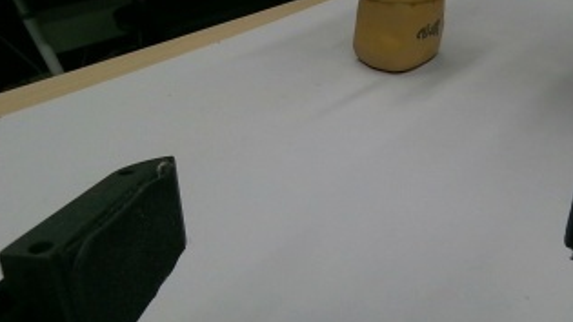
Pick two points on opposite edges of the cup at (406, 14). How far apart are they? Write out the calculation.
Real size ≈ 7.6 cm
Edges: (356, 9), (443, 18)
Apparent size = √((443 − 356)² + (18 − 9)²) = 87 px
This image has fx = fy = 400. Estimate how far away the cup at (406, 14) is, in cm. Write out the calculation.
Depth = focal length × real size / apparent size = 400 × 7.6 / 87 = 34.9 cm
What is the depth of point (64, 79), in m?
0.401
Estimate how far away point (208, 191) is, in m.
0.238
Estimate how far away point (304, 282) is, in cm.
18.8
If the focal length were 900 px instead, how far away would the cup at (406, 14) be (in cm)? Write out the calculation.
Depth = focal length × real size / apparent size = 900 × 7.6 / 87 = 78.6 cm
